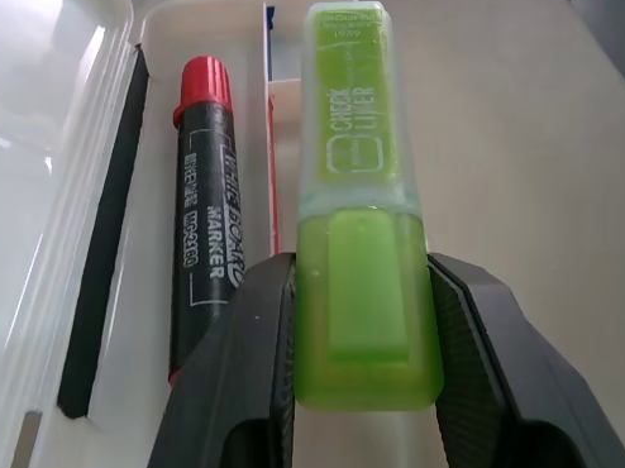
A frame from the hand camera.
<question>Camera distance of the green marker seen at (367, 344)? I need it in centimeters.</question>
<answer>7.9</answer>
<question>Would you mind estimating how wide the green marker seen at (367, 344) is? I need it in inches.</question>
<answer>0.9</answer>
